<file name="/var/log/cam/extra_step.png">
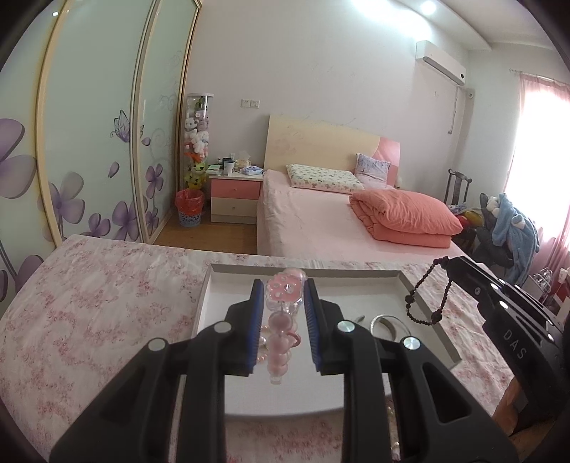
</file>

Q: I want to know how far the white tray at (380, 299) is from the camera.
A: about 0.32 m
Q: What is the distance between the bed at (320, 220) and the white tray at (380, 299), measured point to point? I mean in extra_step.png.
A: about 0.98 m
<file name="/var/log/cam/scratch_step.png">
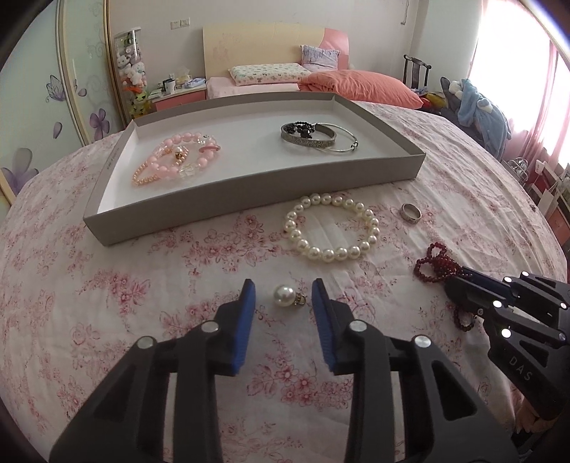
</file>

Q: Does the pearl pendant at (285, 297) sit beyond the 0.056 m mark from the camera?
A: yes
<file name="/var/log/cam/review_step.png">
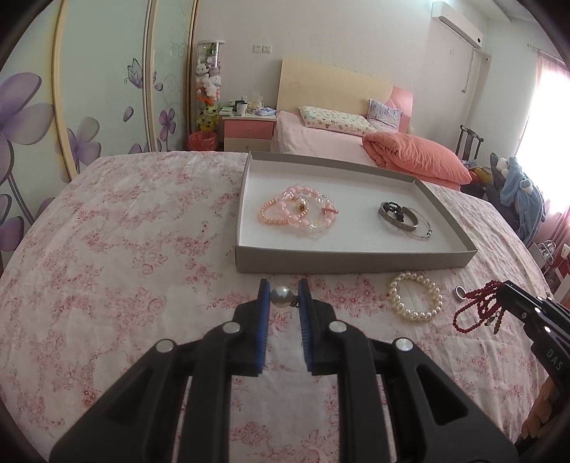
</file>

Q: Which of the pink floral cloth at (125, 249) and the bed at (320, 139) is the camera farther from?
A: the bed
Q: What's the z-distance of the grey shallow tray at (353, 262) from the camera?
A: about 0.20 m
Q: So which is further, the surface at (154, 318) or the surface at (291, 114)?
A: the surface at (291, 114)
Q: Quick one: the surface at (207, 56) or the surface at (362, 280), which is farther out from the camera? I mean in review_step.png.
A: the surface at (207, 56)
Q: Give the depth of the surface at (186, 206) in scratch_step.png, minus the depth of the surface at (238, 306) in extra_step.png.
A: 0.05 m
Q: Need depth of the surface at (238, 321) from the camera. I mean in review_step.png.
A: about 0.09 m
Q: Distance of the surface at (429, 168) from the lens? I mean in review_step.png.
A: about 1.05 m
